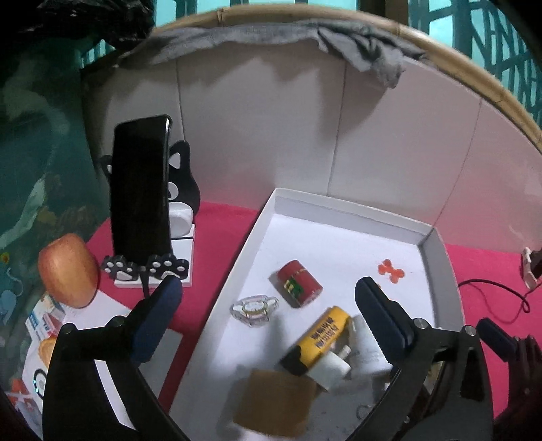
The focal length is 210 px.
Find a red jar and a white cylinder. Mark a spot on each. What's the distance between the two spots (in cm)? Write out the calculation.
Red jar: pixel (300, 283), depth ≈ 18.8 cm
White cylinder: pixel (370, 351), depth ≈ 12.9 cm
Offset in the image plane ≈ 6.9 cm
Depth offset = 18.8 - 12.9 = 5.9 cm
Distance = √(offset in the image plane² + depth offset²) = √(6.9² + 5.9²) = 9.1 cm
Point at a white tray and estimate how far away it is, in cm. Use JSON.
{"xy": [342, 204], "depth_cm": 26.8}
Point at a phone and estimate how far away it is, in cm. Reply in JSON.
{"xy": [141, 190], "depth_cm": 18.7}
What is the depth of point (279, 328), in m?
0.181
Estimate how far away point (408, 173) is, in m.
0.223
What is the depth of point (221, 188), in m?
0.295
